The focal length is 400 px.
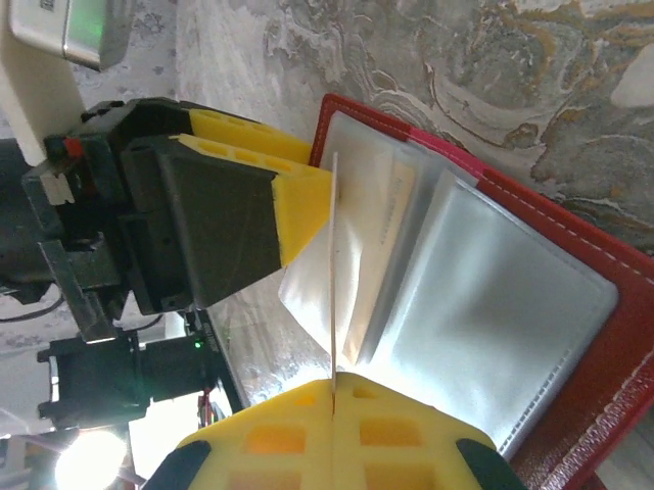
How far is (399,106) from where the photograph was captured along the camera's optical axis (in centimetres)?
14.6

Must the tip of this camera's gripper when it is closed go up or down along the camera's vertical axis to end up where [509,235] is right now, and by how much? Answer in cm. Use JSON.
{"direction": "up", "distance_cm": 3.8}

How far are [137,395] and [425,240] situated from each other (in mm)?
352

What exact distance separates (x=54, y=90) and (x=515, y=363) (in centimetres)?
17.0

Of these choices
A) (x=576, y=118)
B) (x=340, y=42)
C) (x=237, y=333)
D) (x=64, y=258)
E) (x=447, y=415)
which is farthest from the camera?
(x=237, y=333)

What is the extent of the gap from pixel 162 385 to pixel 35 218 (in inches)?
11.89

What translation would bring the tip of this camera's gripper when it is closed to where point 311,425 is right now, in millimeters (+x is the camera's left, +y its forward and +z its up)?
(4, -24, 4)

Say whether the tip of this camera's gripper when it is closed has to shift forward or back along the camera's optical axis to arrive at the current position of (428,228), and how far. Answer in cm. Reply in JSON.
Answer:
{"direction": "forward", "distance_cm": 3.3}

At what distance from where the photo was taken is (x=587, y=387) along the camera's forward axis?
0.086 metres

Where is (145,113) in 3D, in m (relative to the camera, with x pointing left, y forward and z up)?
(0.078, 0.169, 0.056)

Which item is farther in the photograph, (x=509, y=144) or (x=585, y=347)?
(x=509, y=144)

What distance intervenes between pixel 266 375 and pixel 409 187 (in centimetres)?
21.6

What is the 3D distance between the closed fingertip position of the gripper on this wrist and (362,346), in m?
0.061

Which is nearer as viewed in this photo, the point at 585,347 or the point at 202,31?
the point at 585,347

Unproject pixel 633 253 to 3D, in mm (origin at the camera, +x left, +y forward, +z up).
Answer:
(-60, 78, -2)

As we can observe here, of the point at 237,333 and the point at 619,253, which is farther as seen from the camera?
the point at 237,333

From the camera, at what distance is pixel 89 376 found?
1.151 feet

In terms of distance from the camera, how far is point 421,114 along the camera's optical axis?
0.447 feet

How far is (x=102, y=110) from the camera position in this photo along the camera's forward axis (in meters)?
0.163

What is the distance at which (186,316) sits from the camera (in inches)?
18.95

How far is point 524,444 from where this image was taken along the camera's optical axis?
0.100 meters

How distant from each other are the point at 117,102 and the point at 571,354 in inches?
8.07

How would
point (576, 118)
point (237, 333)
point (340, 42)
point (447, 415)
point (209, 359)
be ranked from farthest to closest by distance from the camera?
point (209, 359)
point (237, 333)
point (340, 42)
point (576, 118)
point (447, 415)

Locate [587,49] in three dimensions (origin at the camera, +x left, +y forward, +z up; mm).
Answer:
(-59, 89, 44)

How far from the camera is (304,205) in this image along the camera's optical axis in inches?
5.72

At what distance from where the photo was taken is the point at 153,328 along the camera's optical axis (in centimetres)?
48.1

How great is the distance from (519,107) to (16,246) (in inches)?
6.56
